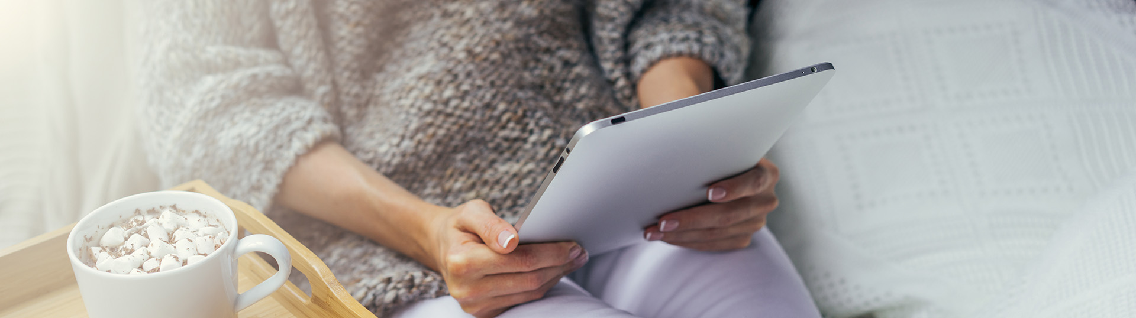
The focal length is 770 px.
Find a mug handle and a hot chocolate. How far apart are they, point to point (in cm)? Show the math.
Mug handle: pixel (271, 281), depth ~ 48.9 cm
Hot chocolate: pixel (156, 241), depth ~ 44.7 cm
Offset in the image plane ~ 5.9 cm
Depth offset = 48.9 - 44.7 = 4.2 cm
Distance = sqrt(offset in the image plane**2 + depth offset**2) = sqrt(5.9**2 + 4.2**2) = 7.2 cm
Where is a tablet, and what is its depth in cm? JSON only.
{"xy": [661, 160], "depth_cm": 54.2}
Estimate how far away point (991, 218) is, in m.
0.755
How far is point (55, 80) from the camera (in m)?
0.737
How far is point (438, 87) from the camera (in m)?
0.776
